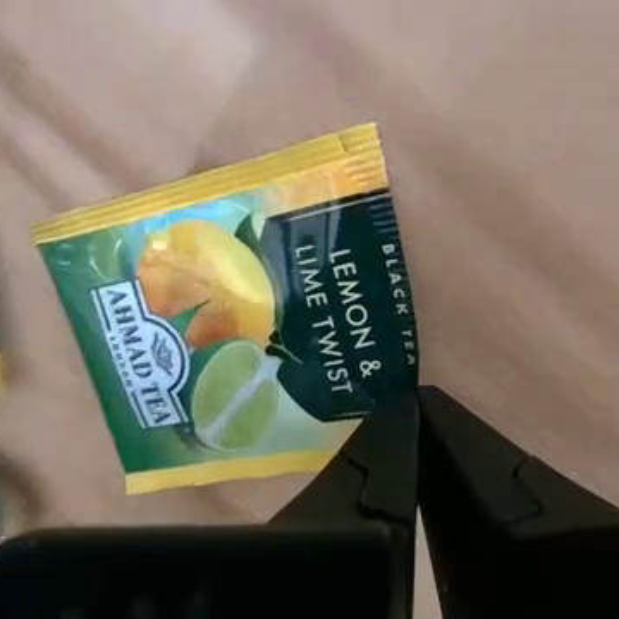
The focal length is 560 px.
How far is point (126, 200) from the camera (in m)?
0.120
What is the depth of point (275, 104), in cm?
10.5
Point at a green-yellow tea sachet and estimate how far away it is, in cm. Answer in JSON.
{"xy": [231, 281], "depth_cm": 11.7}
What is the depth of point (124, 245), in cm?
12.3
